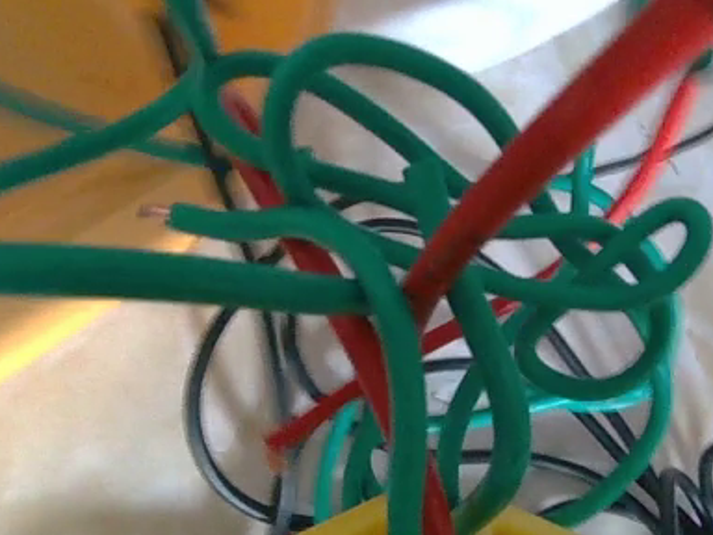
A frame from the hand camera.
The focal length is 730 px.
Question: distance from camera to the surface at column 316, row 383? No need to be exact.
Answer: approx. 17 cm

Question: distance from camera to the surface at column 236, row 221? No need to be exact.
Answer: approx. 7 cm

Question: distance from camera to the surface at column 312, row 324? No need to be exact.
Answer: approx. 17 cm

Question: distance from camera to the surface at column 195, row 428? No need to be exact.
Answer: approx. 16 cm

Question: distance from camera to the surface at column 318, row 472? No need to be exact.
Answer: approx. 16 cm

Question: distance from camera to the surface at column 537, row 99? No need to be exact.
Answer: approx. 23 cm

